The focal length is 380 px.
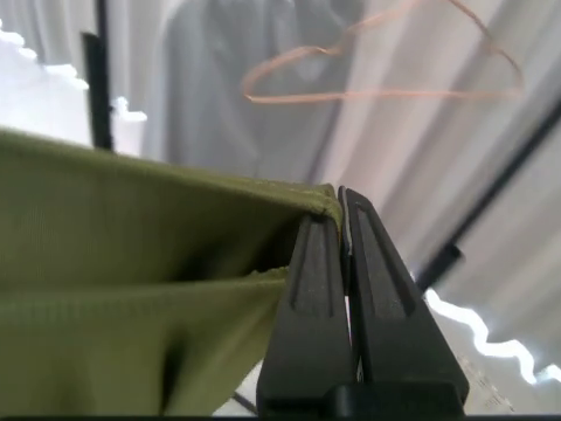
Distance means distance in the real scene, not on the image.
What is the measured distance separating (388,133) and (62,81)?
5.135ft

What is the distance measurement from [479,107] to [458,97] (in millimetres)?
62

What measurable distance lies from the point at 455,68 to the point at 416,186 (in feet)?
1.265

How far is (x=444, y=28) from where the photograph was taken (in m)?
0.950

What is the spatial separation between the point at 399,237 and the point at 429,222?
128mm

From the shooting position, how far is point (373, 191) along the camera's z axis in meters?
1.319

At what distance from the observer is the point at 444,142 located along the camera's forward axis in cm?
110.2

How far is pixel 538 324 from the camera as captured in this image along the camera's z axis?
1.225 meters

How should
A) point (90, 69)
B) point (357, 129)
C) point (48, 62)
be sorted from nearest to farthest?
point (90, 69)
point (357, 129)
point (48, 62)

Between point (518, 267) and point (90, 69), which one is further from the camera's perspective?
point (518, 267)

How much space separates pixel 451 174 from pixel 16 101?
5.841ft

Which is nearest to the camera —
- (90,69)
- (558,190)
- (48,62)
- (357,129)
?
(90,69)

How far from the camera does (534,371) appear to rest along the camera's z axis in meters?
1.291

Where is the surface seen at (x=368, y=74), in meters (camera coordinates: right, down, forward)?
(0.268, -0.414, 1.133)

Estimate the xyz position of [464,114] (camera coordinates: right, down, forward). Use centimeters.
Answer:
(51.8, -27.2, 103.1)

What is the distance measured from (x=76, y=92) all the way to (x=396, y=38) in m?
1.486

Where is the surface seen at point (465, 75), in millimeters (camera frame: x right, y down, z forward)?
(495, -362, 978)

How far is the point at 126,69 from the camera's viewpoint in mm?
1670

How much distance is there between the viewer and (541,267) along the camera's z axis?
1.135 meters

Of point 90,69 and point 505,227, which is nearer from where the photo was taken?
point 90,69

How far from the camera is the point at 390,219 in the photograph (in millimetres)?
1334

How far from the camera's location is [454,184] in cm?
114.8

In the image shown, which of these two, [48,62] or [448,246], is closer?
[448,246]
